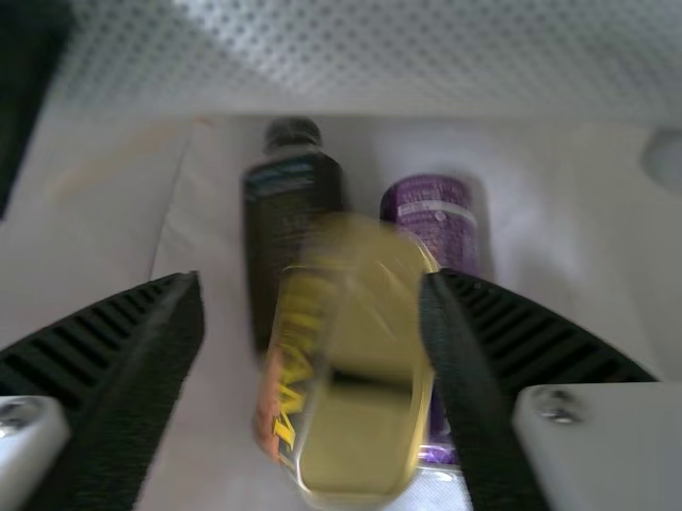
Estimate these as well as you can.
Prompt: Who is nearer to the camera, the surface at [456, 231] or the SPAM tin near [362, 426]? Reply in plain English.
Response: Of the surface at [456, 231] and the SPAM tin near [362, 426], the camera is closer to the SPAM tin near [362, 426].

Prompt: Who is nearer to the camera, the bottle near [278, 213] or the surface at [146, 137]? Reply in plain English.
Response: Of the bottle near [278, 213] and the surface at [146, 137], the camera is closer to the bottle near [278, 213].

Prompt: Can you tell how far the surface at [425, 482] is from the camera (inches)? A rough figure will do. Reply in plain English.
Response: Measured from the camera, the surface at [425, 482] is 8 in away.

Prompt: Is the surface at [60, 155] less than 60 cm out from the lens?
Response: yes

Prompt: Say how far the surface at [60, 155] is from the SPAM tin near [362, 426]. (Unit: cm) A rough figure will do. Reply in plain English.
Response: A string stretched from the surface at [60, 155] to the SPAM tin near [362, 426] would measure 38 cm.

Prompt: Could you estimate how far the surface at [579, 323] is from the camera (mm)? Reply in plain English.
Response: The camera sees the surface at [579, 323] at a depth of 236 mm.

